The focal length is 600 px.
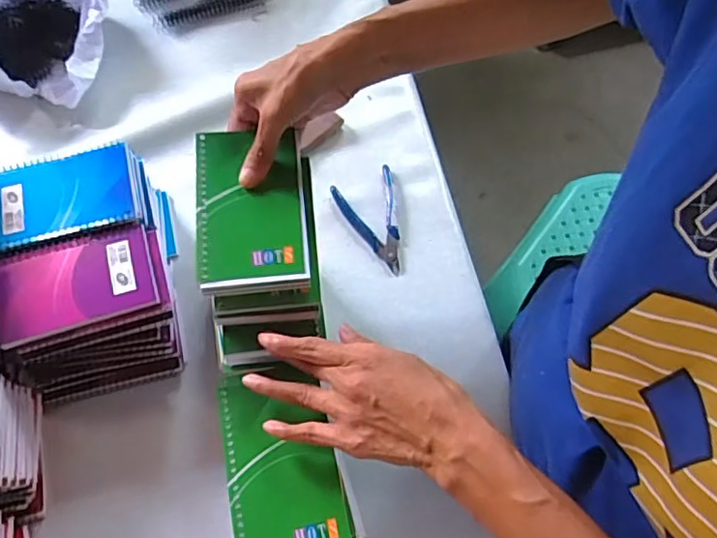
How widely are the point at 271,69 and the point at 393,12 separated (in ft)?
0.322

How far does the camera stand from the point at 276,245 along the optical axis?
44.5 centimetres

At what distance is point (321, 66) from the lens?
1.430 feet

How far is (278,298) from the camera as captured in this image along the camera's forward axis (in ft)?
1.472

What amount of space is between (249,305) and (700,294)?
0.955ft

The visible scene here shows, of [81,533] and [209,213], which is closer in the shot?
[209,213]

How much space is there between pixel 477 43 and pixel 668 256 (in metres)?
0.238

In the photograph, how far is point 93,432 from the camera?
55.7cm

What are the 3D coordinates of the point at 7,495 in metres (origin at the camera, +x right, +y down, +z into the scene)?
(-0.296, 0.191, 0.490)

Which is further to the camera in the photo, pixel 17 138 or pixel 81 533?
pixel 17 138

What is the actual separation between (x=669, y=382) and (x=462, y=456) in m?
0.122

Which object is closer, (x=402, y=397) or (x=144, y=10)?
(x=402, y=397)

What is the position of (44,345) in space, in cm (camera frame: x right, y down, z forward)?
(-26.3, 6.4, 48.9)

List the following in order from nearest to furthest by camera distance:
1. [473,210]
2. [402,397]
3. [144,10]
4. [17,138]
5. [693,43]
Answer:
[693,43] → [402,397] → [17,138] → [144,10] → [473,210]

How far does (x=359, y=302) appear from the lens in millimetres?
612

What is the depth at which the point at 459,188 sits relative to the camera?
164.8 centimetres

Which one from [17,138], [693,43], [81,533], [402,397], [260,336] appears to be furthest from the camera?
[17,138]

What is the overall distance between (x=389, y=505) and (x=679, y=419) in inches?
11.56

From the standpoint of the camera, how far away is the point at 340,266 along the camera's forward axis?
0.631m

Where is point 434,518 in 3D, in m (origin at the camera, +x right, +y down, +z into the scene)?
(0.067, 0.219, 0.530)

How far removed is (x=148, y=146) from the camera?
0.691 metres

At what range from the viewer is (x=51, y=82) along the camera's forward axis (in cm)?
73.0

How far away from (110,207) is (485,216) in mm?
1206
